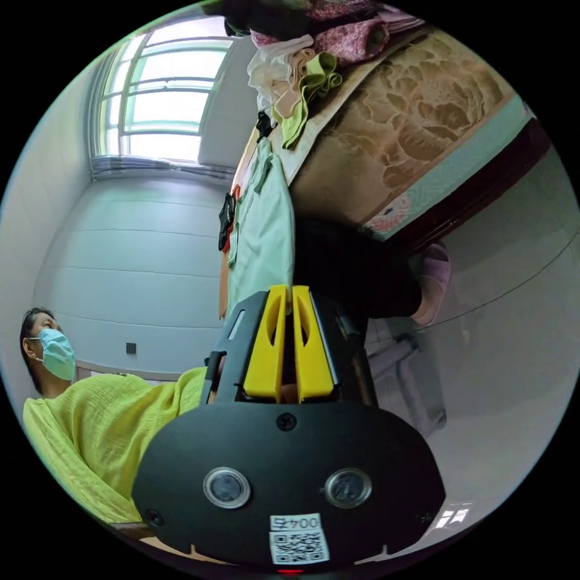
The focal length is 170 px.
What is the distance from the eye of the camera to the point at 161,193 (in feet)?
5.700

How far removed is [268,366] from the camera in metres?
0.068

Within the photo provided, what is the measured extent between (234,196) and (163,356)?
1536 millimetres

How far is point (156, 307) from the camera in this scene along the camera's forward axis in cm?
138.7

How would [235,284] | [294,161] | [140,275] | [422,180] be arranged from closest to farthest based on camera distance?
[422,180]
[294,161]
[235,284]
[140,275]

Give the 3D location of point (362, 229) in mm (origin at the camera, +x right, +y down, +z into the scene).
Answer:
(145, -136, 311)

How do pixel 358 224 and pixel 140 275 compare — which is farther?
pixel 140 275

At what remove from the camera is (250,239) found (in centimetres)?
47.5

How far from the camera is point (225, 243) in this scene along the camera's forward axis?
3.483 ft

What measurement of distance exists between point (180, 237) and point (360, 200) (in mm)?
2140

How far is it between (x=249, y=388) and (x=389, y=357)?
54.5 centimetres

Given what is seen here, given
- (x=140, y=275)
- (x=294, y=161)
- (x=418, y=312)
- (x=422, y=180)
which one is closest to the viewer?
(x=422, y=180)

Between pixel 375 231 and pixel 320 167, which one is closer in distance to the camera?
pixel 320 167

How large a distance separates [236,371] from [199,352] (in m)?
1.728

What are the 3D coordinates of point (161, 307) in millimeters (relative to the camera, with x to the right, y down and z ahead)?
(-1325, 110, 1408)

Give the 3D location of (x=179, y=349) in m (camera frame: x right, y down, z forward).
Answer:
(-1.091, 0.514, 1.376)

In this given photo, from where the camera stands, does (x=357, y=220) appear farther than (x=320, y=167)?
Yes

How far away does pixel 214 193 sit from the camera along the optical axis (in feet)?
7.021

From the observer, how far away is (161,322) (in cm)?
136.5

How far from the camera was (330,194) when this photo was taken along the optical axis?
25.4cm

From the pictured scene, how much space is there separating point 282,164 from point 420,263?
54.0 centimetres

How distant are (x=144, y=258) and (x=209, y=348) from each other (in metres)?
1.262

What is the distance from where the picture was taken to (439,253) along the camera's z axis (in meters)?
0.433
